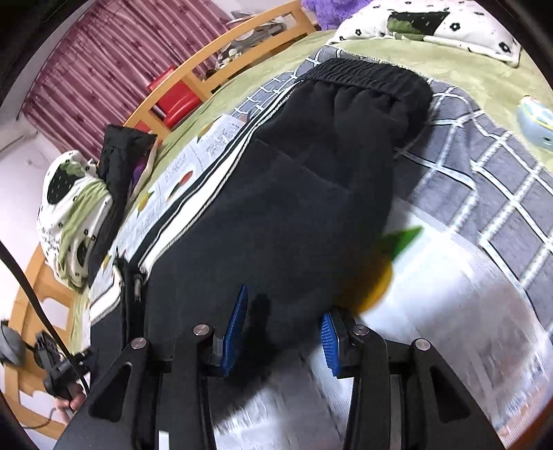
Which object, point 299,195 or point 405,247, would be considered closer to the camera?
point 405,247

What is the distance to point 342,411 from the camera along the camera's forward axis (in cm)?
7.5

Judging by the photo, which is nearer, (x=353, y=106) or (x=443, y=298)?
(x=443, y=298)

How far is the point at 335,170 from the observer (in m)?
0.13

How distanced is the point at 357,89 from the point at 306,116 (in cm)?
4.7

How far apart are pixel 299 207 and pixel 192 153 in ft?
1.28

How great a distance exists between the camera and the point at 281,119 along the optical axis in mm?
167

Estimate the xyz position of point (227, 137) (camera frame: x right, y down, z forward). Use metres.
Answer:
(-0.099, -0.182, 0.359)

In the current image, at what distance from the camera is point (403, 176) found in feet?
0.41

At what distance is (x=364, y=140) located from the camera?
0.11 m

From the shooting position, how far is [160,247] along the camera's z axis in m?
0.27

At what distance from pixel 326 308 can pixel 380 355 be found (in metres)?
0.04

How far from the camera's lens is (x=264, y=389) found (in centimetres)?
10.4

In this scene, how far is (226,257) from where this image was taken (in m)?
0.16

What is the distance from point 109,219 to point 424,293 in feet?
2.83

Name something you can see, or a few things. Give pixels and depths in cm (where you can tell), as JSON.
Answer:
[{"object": "grey checked blanket", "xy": [483, 162]}, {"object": "gathered elastic waistband", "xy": [366, 74], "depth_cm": 12.3}]

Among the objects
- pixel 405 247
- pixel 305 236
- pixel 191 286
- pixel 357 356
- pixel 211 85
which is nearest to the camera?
pixel 357 356

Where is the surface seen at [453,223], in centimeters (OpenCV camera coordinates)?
(9.7, -0.7, 9.0)
